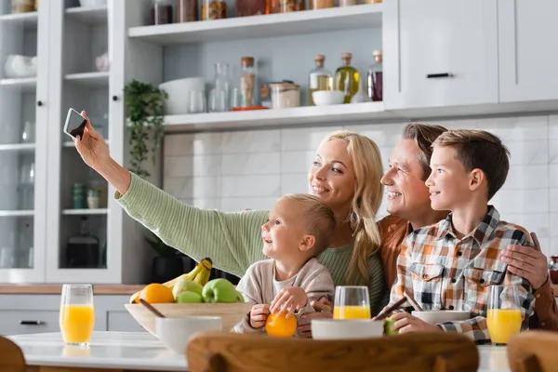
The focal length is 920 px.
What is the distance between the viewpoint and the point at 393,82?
3.93 metres

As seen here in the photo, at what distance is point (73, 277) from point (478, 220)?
108 inches

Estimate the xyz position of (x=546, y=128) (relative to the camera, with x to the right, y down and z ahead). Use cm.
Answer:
(116, -25, 402)

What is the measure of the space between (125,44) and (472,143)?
265cm

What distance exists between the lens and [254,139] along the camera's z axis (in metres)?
4.51

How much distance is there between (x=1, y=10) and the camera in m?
4.75

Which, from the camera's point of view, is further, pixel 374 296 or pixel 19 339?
pixel 374 296

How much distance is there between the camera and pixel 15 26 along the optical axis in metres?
4.70

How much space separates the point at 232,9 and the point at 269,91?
518mm

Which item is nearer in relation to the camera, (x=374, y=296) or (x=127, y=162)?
(x=374, y=296)

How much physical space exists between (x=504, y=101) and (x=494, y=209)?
1.75 m

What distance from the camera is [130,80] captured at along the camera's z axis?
4457mm

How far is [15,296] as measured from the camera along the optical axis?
4.29m

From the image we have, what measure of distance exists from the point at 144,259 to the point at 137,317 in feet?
8.79

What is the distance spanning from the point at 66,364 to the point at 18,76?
3318mm

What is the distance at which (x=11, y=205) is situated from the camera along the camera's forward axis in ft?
15.2

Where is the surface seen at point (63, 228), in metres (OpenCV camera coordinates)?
(-1.05, 0.21, 4.52)

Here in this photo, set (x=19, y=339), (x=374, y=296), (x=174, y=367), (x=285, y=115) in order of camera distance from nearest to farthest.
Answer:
(x=174, y=367)
(x=19, y=339)
(x=374, y=296)
(x=285, y=115)

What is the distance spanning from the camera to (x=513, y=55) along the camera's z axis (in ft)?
12.4

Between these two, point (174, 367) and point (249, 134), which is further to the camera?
point (249, 134)

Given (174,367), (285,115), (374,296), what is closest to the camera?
(174,367)

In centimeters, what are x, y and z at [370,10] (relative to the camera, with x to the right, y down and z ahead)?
(40, -77, 405)

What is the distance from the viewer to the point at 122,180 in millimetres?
2502
